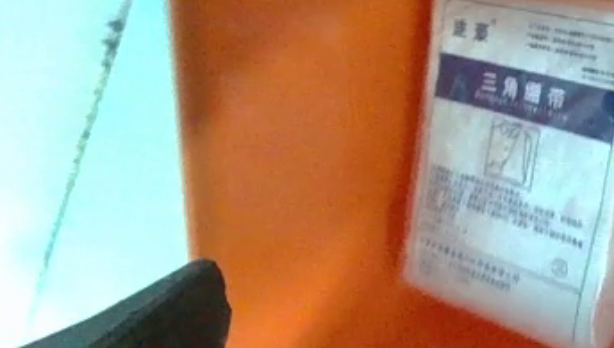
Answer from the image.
1. depth from camera for the surface at (538, 284)
Measure in mm.
204 mm from the camera.
2. What's the depth to the surface at (234, 263), in mm?
206 mm or so.
3. If you measured straight from the surface at (74, 66) to the surface at (538, 284) with a ruler, what would you get, in mm?
The distance is about 325 mm.
